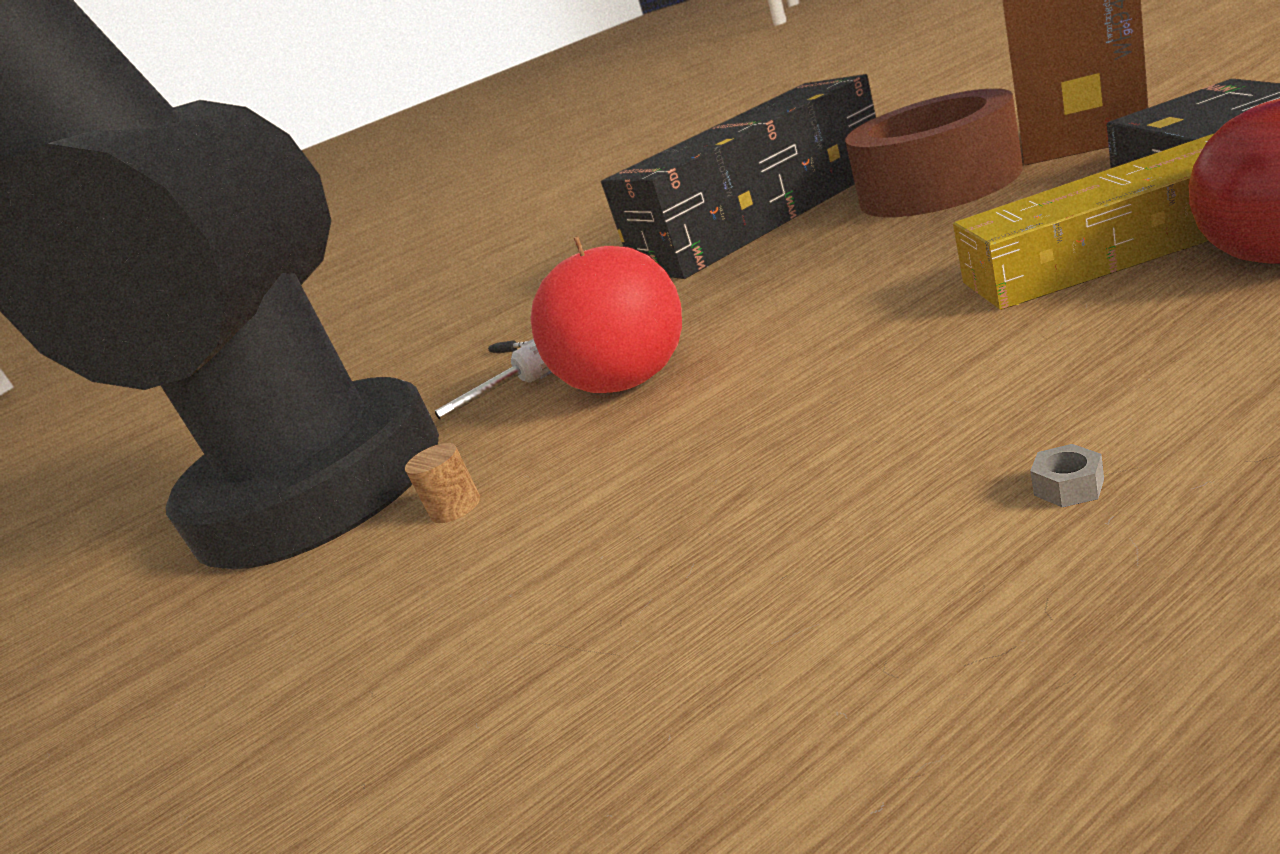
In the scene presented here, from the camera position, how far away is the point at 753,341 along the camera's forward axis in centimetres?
48.0

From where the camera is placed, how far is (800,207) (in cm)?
65.3

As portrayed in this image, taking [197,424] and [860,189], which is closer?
[197,424]

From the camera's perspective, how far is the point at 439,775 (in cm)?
27.0

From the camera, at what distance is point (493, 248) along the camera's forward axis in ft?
2.967

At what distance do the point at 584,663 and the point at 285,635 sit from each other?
0.153m

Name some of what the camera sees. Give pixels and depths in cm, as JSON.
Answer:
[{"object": "plug", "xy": [505, 346], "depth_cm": 59.5}, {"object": "cylinder", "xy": [443, 483], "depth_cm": 40.4}]

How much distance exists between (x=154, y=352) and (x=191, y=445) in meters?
0.287

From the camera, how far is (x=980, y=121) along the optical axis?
540mm

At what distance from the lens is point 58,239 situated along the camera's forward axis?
0.371 meters

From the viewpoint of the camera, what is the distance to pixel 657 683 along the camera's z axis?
0.898 feet

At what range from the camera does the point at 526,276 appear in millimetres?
762

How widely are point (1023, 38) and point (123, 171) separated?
505mm

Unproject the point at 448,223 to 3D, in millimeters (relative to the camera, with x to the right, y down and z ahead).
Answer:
(-244, -260, 1123)

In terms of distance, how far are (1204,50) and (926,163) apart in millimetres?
318

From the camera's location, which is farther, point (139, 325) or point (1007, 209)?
point (1007, 209)

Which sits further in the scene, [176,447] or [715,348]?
[176,447]

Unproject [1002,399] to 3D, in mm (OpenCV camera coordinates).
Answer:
(144, -11, 349)
